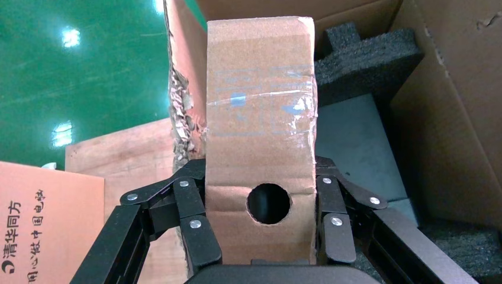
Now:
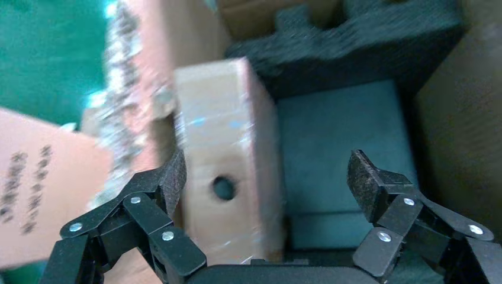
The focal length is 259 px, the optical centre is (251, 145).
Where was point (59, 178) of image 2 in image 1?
[55, 221]
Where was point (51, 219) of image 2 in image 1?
[51, 266]
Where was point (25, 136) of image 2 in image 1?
[18, 183]
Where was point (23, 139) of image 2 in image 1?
[16, 186]
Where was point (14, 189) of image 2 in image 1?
[13, 239]
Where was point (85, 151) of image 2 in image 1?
[77, 190]
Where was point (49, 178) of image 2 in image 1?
[46, 223]
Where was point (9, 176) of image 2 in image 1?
[7, 227]
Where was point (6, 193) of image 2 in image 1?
[5, 244]
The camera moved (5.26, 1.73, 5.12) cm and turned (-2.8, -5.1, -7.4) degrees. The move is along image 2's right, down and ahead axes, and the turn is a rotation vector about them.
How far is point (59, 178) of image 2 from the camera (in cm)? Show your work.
In image 1: (55, 221)
Lens distortion: small
Corrected for the turn = (55, 221) rotated by (2.8, 5.1, 7.4) degrees = (84, 181)
Disparity in x = 84 − 59 = 25 px
Pixels from centre = 84 − 251 = -167 px
Depth = (focal length × move right − pixels from centre × move ahead) / disparity = (259 × 5.26 − (-167) × 5.12) / 25 = (1362.34 − (-855.04)) / 25 = 2217.38 / 25 = 88.7 cm
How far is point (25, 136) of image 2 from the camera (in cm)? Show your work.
In image 1: (18, 183)
Lens distortion: small
Corrected for the turn = (18, 183) rotated by (2.8, 5.1, 7.4) degrees = (55, 141)
Disparity in x = 55 − 25 = 30 px
Pixels from centre = 55 − 251 = -196 px
Depth = (focal length × move right − pixels from centre × move ahead) / disparity = (259 × 5.26 − (-196) × 5.12) / 30 = (1362.34 − (-1003.52)) / 30 = 2365.86 / 30 = 78.9 cm
